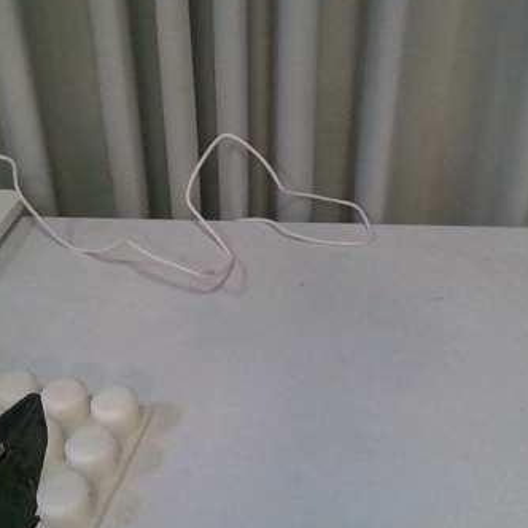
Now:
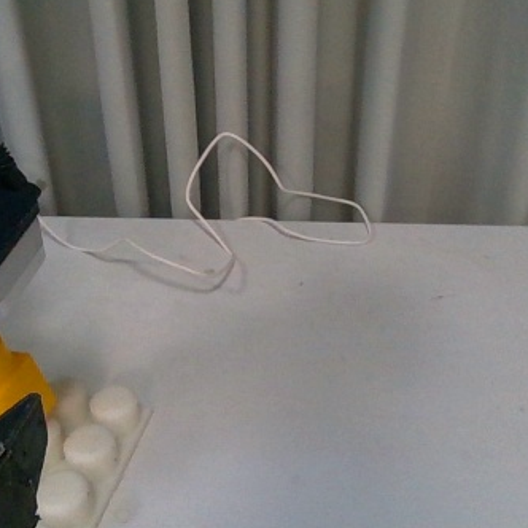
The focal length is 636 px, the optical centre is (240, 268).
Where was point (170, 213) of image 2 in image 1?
[171, 214]
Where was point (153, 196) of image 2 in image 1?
[153, 197]
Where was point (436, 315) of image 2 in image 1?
[436, 316]
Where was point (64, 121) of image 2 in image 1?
[64, 122]
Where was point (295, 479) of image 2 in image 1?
[295, 479]
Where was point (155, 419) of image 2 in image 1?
[156, 419]
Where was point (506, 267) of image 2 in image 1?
[506, 269]
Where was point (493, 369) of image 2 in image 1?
[493, 370]
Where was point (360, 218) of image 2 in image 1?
[360, 219]
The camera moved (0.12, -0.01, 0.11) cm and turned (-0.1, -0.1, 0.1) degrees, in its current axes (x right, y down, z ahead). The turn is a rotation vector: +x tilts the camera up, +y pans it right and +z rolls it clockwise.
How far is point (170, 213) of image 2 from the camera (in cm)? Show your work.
Match in image 1: (171, 214)
Lens distortion: small
With the camera's turn undone = (171, 214) rotated by (0.1, 0.1, -0.1) degrees = (172, 213)
Parallax in x = 172 - 170 = 2 px, too small to triangulate
Depth ≈ 63.6 cm
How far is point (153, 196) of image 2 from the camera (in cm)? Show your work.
Match in image 1: (153, 197)
Lens distortion: small
With the camera's turn undone = (153, 197) rotated by (0.1, 0.1, -0.1) degrees = (154, 196)
Parallax in x = 154 - 153 = 1 px, too small to triangulate
Depth ≈ 63.8 cm
